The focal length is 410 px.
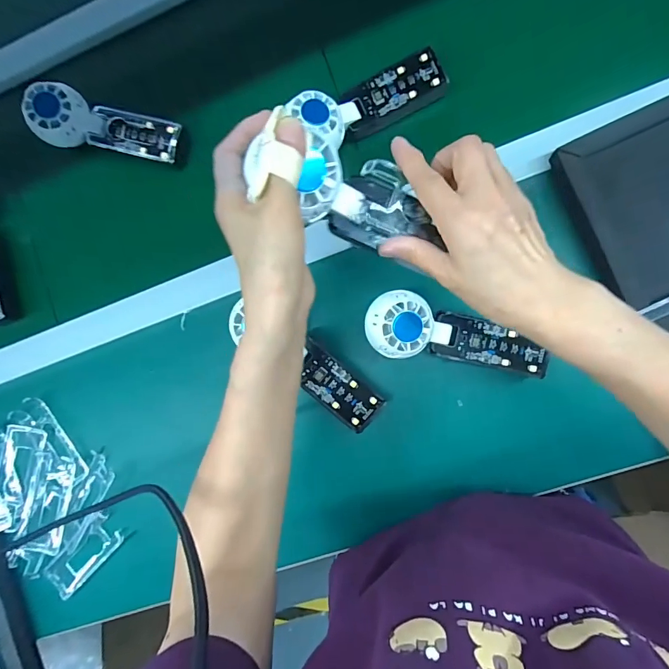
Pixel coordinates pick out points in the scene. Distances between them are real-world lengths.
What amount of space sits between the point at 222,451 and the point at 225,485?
0.021 meters

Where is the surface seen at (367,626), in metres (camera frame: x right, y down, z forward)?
(0.016, 0.138, 0.196)

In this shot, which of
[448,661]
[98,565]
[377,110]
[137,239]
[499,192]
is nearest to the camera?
[448,661]

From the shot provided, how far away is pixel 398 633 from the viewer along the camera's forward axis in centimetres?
18.1

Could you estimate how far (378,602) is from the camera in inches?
8.30

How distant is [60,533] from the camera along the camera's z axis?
0.466m

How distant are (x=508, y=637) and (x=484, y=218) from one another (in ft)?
0.687

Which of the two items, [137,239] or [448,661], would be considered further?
[137,239]

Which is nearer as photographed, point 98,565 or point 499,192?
point 499,192

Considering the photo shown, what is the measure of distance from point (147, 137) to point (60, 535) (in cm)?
45.3

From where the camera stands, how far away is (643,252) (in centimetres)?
37.1

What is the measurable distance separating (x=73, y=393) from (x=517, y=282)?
0.487 meters

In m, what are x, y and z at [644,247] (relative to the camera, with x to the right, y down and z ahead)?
(0.278, -0.078, 0.371)

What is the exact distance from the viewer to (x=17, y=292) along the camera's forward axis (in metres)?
0.490

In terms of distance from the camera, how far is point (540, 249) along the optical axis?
0.251 m

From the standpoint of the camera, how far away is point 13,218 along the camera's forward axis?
494mm

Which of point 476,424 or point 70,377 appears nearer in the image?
point 476,424

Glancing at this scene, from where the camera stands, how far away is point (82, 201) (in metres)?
0.561

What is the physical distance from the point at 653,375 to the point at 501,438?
0.217 meters

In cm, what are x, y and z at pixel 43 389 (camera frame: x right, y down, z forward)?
(-33.6, 6.3, 47.8)

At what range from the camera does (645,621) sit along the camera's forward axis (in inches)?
7.18

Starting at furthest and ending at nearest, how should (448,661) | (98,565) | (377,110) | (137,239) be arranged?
1. (137,239)
2. (98,565)
3. (377,110)
4. (448,661)

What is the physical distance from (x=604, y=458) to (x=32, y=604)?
0.655 metres
